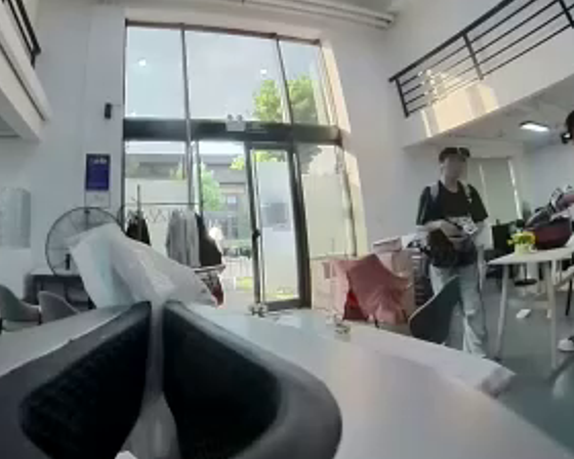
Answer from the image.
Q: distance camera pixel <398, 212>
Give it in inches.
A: 209.9 inches
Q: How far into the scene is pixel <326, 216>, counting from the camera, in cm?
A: 501.6 centimeters
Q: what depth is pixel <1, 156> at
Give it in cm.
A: 249.7 centimeters
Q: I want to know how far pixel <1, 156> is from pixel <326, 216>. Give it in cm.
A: 464.2 centimeters
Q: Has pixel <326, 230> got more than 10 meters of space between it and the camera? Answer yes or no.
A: No
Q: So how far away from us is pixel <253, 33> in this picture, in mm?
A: 4580 millimeters
